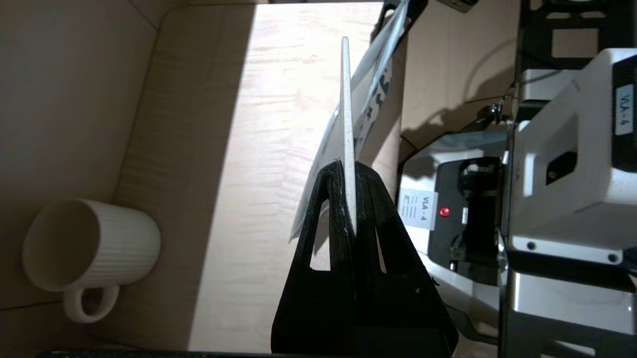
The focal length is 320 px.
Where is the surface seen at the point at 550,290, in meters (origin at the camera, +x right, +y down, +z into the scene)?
(0.314, 0.143, 0.432)

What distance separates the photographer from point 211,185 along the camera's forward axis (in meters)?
0.414

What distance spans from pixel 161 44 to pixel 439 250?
749 millimetres

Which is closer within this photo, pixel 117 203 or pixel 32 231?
pixel 32 231

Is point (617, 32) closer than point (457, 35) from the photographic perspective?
Yes

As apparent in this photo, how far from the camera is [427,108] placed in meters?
1.184

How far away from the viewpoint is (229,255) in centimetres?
38.8

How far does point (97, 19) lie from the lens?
0.387m

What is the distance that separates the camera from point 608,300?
41.6cm

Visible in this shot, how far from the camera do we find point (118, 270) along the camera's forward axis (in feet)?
1.121

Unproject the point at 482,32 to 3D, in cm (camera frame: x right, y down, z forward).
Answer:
(62.5, -57.7, 121.4)

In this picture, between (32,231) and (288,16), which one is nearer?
(32,231)

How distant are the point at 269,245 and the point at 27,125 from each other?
0.275 meters

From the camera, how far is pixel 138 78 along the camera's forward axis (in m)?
0.459

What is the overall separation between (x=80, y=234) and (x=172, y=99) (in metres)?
0.210

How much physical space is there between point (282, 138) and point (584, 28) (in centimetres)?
51.7

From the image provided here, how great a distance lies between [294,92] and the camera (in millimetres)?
422

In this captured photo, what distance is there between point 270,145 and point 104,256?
0.705 feet

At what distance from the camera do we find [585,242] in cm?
41.7

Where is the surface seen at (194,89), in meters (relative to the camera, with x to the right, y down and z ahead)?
(-0.173, -0.133, 0.452)

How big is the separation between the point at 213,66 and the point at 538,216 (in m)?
0.465

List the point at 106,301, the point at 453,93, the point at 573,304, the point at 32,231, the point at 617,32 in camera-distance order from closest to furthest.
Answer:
the point at 32,231 → the point at 106,301 → the point at 573,304 → the point at 617,32 → the point at 453,93

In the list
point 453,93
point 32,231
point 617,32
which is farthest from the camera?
point 453,93
